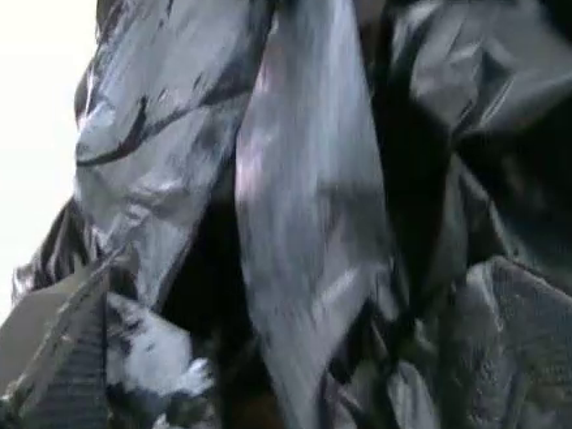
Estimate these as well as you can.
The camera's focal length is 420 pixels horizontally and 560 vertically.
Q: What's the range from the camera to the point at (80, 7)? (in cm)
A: I'd say 39.6 centimeters.
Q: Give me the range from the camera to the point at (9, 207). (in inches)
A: About 18.5 inches from the camera.
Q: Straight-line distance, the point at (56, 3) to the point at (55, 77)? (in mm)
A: ~53 millimeters
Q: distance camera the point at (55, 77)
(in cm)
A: 41.8 centimeters, roughly.
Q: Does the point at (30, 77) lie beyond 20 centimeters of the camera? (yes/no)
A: yes
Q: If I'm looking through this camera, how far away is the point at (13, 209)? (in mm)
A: 468 millimeters, roughly.
